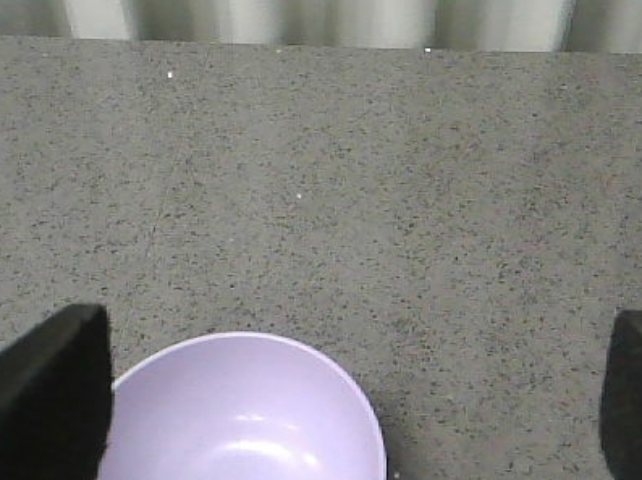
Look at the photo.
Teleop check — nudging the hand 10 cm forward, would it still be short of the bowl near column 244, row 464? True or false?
true
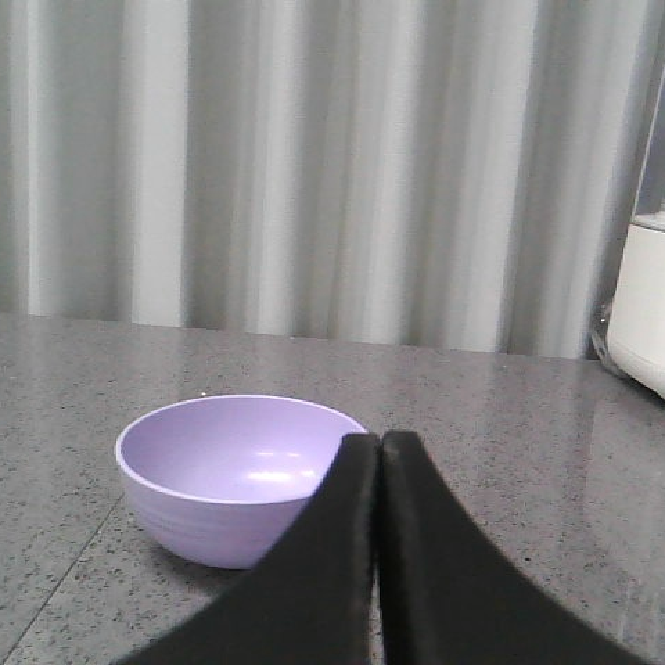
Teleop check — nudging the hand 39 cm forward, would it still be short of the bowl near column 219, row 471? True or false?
false
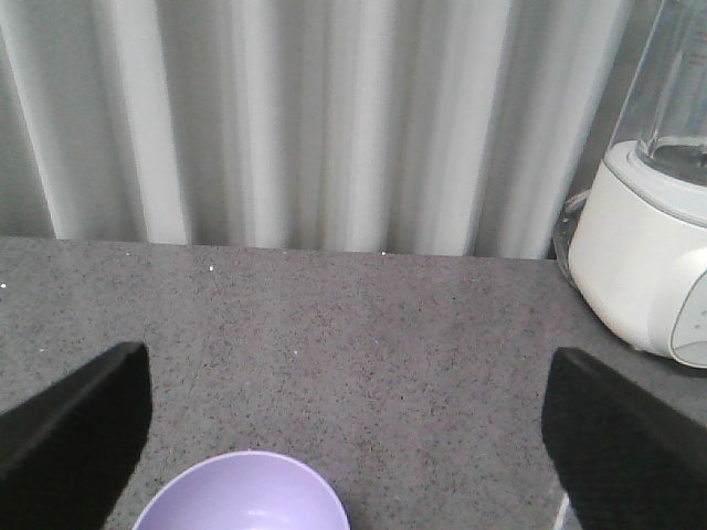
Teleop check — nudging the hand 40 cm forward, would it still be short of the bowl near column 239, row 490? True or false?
false
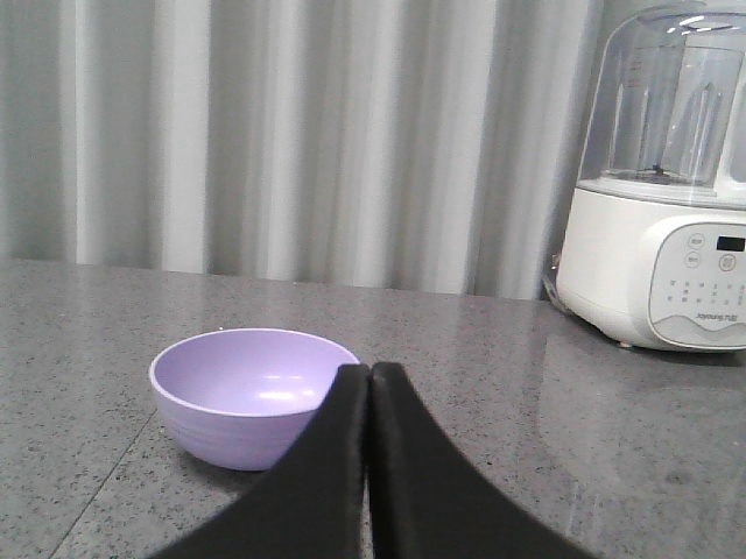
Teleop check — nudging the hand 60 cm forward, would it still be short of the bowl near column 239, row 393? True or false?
false
